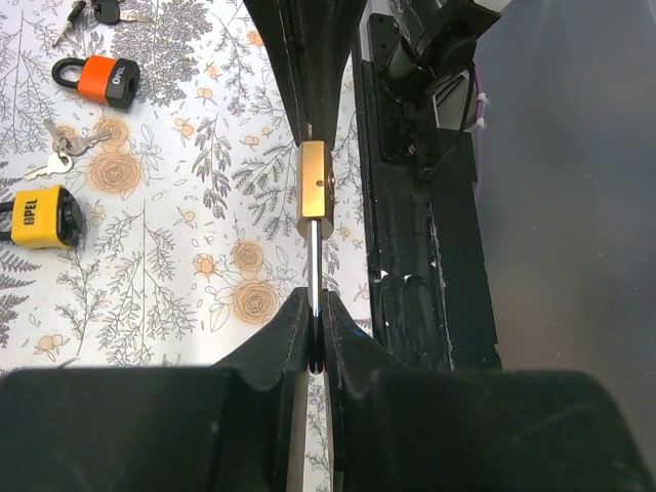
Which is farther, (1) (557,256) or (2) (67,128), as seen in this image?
(1) (557,256)

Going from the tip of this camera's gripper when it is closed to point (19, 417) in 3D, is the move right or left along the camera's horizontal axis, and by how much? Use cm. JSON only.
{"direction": "left", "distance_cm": 2.2}

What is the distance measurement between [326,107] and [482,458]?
11.8 cm

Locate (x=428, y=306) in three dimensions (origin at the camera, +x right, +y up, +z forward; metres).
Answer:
(0.107, -0.056, 0.395)

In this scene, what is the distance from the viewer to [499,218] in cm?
44.7

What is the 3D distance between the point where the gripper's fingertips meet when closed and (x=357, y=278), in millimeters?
238

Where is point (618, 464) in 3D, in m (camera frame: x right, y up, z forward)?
(0.022, -0.016, 0.030)

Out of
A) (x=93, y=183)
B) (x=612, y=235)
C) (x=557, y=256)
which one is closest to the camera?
(x=93, y=183)

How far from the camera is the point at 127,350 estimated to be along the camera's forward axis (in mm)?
320

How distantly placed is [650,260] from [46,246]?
0.644 metres

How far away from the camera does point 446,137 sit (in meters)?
0.460

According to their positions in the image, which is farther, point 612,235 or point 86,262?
point 612,235

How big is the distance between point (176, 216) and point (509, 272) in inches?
13.55

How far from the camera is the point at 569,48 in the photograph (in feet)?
1.847

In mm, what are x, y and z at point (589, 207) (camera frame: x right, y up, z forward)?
(330, 52, 486)

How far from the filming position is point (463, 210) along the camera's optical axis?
435mm

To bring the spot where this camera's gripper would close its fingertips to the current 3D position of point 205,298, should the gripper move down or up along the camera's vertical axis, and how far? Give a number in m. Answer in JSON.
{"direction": "down", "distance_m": 0.024}

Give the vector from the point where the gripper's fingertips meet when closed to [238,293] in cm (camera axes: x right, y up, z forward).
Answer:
(-7.0, -2.1, 20.4)

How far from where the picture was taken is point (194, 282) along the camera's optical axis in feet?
1.142

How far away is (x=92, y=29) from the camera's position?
395 mm

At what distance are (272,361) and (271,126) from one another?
14.26 inches

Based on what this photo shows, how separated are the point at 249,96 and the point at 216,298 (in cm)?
21.2

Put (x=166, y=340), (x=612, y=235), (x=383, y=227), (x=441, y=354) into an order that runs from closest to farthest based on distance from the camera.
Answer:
1. (x=166, y=340)
2. (x=441, y=354)
3. (x=383, y=227)
4. (x=612, y=235)

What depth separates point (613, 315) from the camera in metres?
0.448

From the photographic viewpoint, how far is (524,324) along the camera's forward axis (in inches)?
16.36

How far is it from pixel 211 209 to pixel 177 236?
39 millimetres

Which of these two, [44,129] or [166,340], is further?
[44,129]
